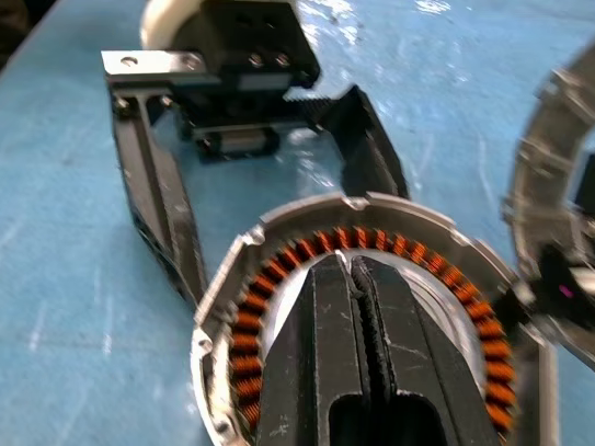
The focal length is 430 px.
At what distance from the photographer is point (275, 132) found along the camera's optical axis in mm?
190

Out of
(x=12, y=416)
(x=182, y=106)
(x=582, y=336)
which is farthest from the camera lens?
(x=182, y=106)

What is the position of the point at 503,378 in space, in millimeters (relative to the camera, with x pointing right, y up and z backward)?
(55, -41, -114)

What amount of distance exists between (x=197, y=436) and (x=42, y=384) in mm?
53

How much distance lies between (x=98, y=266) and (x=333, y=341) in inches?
5.00

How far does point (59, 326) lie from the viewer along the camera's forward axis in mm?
149

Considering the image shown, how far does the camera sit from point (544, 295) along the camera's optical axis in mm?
115

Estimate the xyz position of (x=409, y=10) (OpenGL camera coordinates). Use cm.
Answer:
(8.4, 16.0, -32.3)

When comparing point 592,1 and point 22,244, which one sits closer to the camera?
point 22,244

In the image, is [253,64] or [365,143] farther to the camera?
[365,143]

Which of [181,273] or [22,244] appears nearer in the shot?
[181,273]

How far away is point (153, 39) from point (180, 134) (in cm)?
3.6

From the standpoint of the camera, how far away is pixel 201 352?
0.114 m

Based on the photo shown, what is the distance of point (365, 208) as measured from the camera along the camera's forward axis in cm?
14.4

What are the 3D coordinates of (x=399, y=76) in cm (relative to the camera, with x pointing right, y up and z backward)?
(6.3, 9.1, -26.6)

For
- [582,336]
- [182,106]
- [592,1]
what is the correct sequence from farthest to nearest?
[592,1] → [182,106] → [582,336]

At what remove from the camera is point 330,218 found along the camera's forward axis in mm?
141

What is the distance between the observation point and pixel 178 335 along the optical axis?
0.151m

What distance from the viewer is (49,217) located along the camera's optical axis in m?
0.175

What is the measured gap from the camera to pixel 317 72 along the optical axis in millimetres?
159

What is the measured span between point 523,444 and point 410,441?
0.228ft

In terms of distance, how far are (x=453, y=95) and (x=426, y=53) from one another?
47mm

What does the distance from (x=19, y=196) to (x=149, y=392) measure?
104mm
